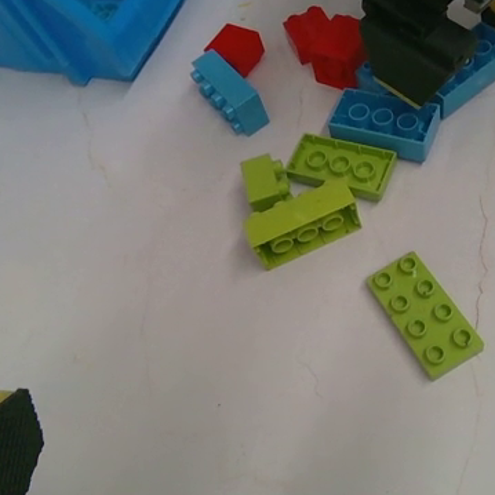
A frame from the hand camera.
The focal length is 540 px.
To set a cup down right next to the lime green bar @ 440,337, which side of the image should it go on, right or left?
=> Right.
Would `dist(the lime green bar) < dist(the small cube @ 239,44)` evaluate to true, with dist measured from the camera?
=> Yes.
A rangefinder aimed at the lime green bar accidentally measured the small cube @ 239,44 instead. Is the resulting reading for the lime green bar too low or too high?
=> Too high.
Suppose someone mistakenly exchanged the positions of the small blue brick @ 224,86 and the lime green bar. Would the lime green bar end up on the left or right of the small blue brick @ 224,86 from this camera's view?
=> Left.
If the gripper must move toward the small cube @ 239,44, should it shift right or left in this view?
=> Left.
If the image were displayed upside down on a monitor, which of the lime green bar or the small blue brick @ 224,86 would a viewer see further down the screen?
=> The small blue brick.
